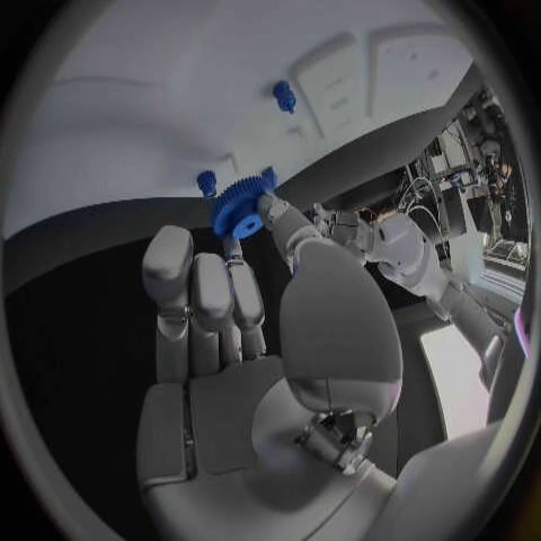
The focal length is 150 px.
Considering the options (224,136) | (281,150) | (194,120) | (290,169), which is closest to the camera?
(194,120)

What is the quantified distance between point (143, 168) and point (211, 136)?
0.066 metres

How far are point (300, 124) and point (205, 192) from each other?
0.120 metres

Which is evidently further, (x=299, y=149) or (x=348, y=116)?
(x=299, y=149)

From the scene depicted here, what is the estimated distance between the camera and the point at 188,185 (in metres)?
0.158

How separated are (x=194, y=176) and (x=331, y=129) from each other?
6.83 inches

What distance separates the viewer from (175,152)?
0.344 feet

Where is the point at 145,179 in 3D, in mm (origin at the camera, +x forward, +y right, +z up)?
(111, -117, 71)

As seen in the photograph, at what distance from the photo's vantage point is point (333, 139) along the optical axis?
0.563ft

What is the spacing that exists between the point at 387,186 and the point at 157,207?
1457mm

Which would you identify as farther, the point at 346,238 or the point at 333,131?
the point at 346,238

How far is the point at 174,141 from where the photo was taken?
93 millimetres

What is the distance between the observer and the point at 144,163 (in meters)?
0.094

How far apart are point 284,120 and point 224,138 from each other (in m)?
0.060

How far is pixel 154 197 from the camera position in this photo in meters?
0.142

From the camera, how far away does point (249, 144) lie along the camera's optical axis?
0.460 feet

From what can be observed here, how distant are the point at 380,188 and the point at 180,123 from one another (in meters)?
1.422

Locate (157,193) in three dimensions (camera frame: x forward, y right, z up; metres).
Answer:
(0.138, -0.124, 0.070)

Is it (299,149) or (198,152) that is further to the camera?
(299,149)

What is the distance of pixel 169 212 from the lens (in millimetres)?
204

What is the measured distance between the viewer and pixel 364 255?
26.1 cm

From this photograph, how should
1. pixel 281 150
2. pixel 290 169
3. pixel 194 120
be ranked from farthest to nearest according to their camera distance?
1. pixel 290 169
2. pixel 281 150
3. pixel 194 120

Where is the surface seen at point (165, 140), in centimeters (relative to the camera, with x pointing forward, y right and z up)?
(8.7, -8.0, 8.2)
